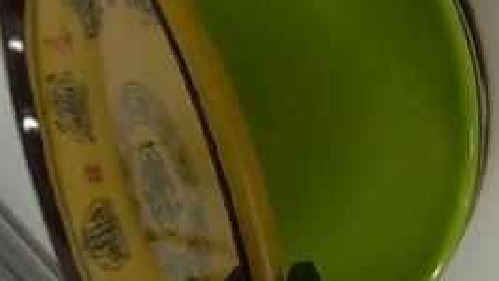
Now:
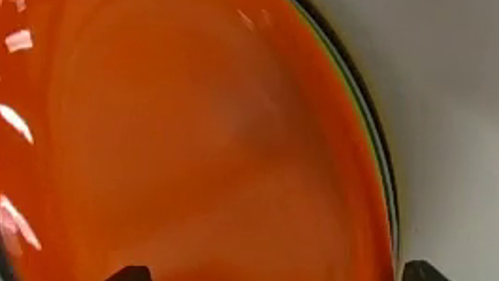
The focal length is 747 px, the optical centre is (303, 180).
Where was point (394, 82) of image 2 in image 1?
[484, 2]
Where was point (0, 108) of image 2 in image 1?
moved
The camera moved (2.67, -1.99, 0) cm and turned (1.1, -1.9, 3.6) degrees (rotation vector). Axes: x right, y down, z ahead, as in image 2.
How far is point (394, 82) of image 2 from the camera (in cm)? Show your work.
Same point in image 1: (484, 2)
Lens distortion: small
Corrected for the turn = (484, 2) rotated by (-1.1, 1.9, -3.6) degrees = (498, 4)
Shift in x = 498 − 394 = 104 px
Pixels from centre = 498 − 303 = 195 px
Depth = (focal length × move right − pixels from centre × move ahead) ÷ shift = (747 × 2.67 − 195 × 0) ÷ 104 = (1994.49 − 0) ÷ 104 = 1994.49 ÷ 104 = 19.2 cm
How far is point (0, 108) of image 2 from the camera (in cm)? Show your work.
Same point in image 1: it moved, so can't triangulate
Depth ≈ 22.1 cm
